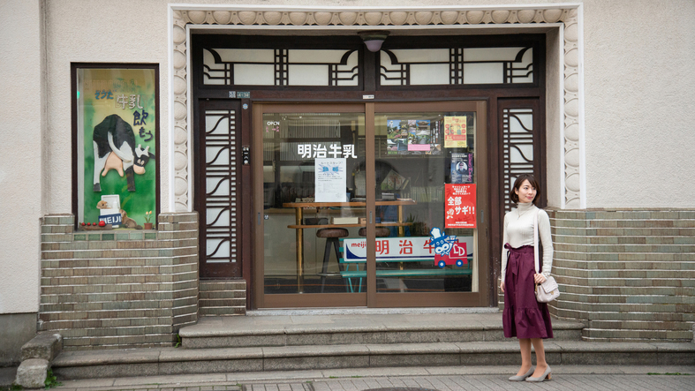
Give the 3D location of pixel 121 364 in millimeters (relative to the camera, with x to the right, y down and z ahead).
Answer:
(-2275, 1706, 6121)

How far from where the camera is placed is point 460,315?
7.30m

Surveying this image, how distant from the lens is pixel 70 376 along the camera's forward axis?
602cm

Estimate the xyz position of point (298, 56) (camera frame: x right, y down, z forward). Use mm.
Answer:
(-618, -1744, 7602)

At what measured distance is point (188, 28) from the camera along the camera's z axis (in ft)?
22.8

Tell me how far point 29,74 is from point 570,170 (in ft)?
19.6

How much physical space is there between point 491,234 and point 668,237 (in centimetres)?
198

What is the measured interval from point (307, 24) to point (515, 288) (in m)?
3.75

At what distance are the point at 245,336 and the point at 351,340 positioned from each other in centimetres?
114

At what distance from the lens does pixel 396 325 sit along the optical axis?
22.1ft

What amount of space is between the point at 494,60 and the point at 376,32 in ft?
5.21

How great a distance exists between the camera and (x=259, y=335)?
6504 mm

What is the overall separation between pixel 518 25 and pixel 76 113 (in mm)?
5095

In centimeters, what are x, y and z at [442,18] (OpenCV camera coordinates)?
(110, -203, 700)

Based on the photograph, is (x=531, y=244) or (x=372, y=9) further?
(x=372, y=9)

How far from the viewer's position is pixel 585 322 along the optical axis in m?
6.79

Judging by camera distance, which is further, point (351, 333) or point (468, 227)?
point (468, 227)

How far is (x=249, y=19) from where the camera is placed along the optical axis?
6.87 metres

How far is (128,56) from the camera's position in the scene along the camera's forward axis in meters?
6.61

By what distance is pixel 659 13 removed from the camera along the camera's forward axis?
22.6ft

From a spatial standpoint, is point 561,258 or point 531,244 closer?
point 531,244
